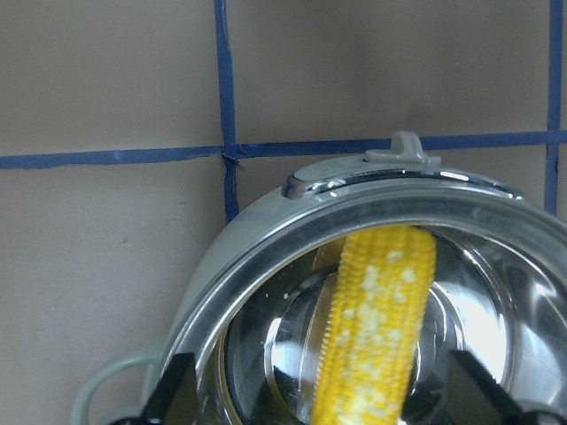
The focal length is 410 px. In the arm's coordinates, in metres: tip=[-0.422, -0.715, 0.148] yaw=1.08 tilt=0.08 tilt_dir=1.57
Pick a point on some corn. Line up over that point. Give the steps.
Corn: pixel (386, 267)
Where the gripper would land: (296, 292)
Gap right in the image ≈ 0.045 m
Gap up in the image ≈ 0.023 m
Image right, in the arm's axes = (cos(yaw), sin(yaw)) = (cos(1.08), sin(1.08)) = (0.471, 0.882)
Image up, in the arm's axes = (-sin(yaw), cos(yaw)) = (-0.882, 0.471)
Move = gap right × image right + gap up × image up = 0.045 × (0.471, 0.882) + 0.023 × (-0.882, 0.471) = (0.001, 0.051) m
New position = tip + move = (-0.422, -0.715) + (0.001, 0.051) = (-0.421, -0.664) m
Length of the move = √(0.001² + 0.051²) = 0.051 m
Lined up before the move (within 0.02 m)? 0.051 ≥ 0.02, so no
